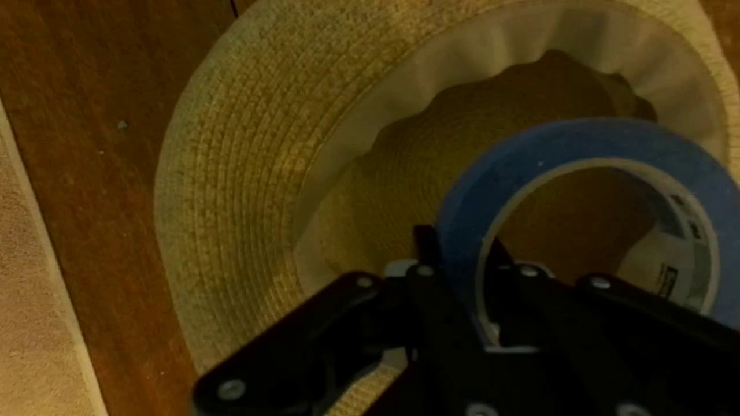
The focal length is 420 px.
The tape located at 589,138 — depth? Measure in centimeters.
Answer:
14.1
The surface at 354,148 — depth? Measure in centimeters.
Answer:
20.5
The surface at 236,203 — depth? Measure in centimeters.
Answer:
18.5
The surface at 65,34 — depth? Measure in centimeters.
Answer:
26.9
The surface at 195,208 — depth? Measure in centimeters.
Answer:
18.1
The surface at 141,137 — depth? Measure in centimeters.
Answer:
28.7
